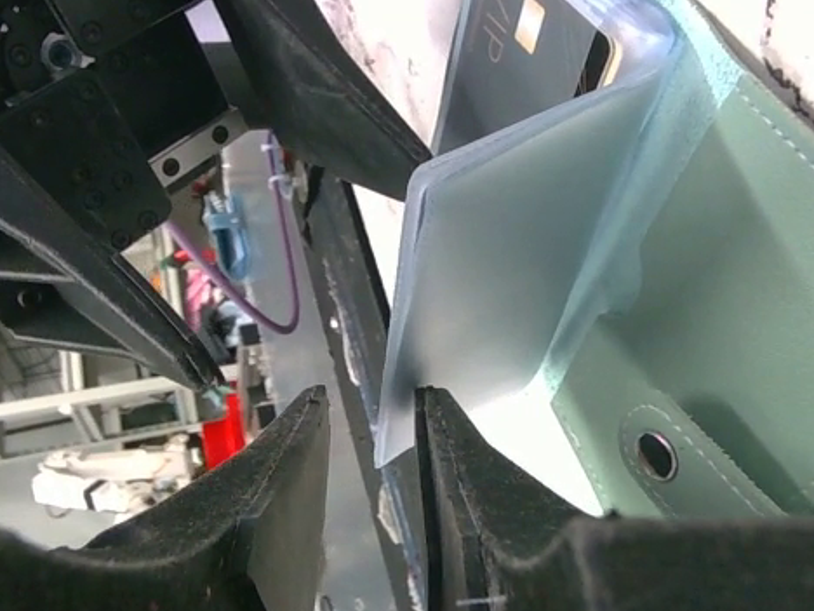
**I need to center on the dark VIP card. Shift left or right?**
right

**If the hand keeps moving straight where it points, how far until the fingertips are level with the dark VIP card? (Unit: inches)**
2.6

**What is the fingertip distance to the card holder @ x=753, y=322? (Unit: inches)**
3.0

